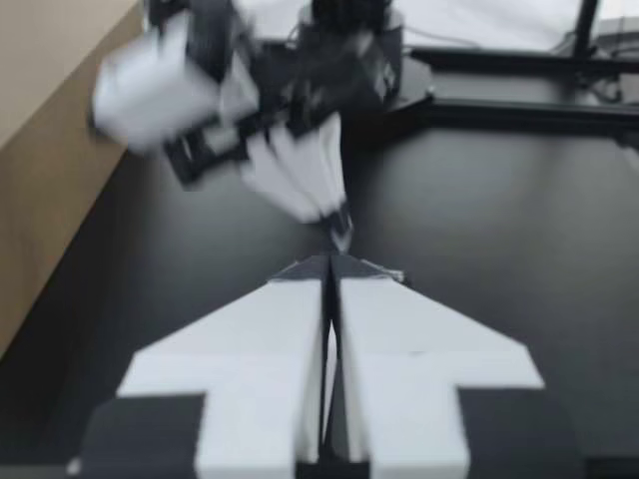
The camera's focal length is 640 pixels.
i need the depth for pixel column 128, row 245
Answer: Depth: 53cm.
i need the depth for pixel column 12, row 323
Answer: Depth: 44cm.
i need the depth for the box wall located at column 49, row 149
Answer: Depth: 47cm.
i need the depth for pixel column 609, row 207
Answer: Depth: 60cm.
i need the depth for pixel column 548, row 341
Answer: Depth: 46cm.
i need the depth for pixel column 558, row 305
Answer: Depth: 49cm.
